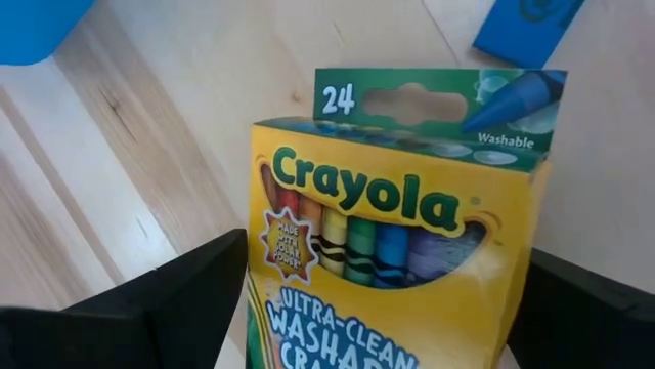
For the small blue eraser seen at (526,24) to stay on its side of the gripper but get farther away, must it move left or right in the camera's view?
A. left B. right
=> B.
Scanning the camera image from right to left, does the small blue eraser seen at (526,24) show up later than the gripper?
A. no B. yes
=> A.
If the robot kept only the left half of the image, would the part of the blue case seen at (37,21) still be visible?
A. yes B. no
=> A.
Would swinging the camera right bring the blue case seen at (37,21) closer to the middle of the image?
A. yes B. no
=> B.
